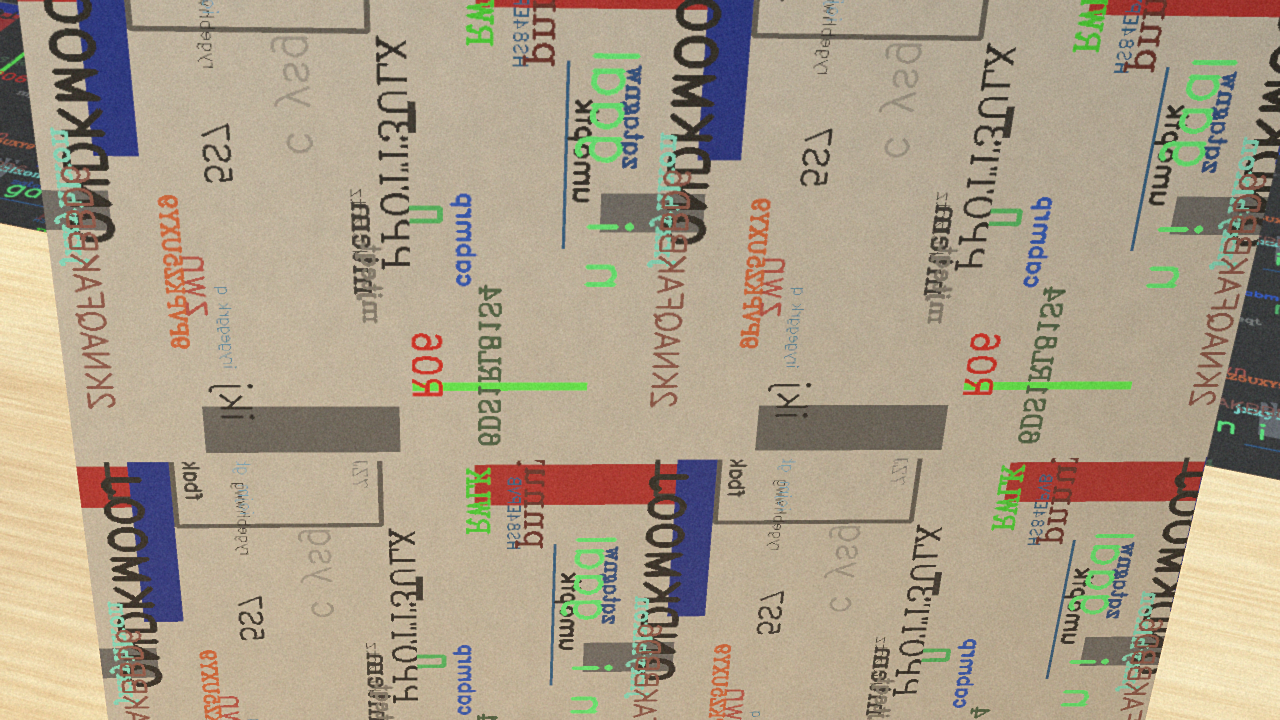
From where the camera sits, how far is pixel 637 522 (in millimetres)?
318

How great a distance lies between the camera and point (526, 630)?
0.328 meters

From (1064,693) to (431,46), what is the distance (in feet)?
0.495

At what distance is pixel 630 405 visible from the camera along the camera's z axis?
0.306 metres

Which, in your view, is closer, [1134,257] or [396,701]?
[1134,257]

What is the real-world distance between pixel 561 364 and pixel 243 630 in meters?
0.068

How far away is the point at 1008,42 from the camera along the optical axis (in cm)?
27.8

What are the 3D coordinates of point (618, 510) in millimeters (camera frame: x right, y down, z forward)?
(-3, 22, 317)

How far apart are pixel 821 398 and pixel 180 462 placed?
0.093 m

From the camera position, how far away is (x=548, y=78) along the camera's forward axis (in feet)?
0.908

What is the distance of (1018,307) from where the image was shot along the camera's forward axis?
0.989 ft

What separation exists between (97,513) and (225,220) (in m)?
0.054

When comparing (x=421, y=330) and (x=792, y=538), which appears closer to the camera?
(x=421, y=330)

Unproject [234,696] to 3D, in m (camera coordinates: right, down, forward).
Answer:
(-0.063, 0.052, 0.331)

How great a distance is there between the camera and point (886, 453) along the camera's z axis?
0.314 metres

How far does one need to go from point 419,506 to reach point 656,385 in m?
0.040

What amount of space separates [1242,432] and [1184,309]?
142.9cm

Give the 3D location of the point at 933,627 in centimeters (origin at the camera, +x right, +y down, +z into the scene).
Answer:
(4.6, 4.2, 33.3)

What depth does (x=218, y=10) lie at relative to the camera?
268 millimetres

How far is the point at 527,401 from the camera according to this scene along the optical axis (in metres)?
0.305
